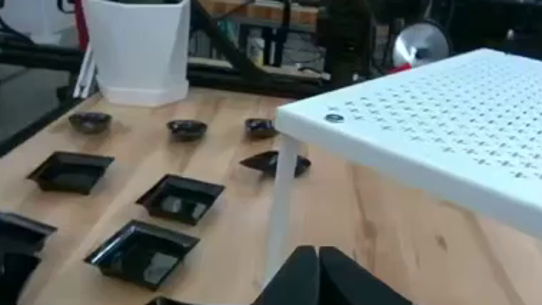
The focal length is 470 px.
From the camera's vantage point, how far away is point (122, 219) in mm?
406

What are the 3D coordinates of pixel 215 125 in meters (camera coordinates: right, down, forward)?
(-0.073, -0.035, 0.623)

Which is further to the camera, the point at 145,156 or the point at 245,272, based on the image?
the point at 145,156

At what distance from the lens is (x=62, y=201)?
42.4 cm

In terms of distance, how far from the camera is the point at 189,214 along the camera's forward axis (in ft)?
1.338

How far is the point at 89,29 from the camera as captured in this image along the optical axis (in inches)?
24.92

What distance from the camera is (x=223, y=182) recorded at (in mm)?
483

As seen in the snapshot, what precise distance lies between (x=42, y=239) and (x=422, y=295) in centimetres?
29.7

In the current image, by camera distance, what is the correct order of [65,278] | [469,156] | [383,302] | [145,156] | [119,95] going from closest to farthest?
[383,302] < [469,156] < [65,278] < [145,156] < [119,95]

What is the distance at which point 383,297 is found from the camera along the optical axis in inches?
3.01

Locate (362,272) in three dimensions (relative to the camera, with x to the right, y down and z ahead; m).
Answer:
(0.018, 0.023, 0.088)

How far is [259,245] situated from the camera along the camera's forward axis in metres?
0.391

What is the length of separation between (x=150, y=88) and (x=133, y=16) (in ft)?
0.310

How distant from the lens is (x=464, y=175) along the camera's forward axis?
18.6 cm

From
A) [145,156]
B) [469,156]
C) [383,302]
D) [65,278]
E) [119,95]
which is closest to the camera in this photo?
[383,302]

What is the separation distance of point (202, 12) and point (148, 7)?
12.4cm

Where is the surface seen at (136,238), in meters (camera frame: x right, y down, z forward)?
(-0.107, 0.069, 0.371)

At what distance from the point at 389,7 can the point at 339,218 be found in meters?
0.275

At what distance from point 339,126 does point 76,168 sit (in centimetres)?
32.5

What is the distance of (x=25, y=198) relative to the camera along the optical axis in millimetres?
423

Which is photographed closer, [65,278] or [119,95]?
[65,278]

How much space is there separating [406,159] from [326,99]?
0.236 ft
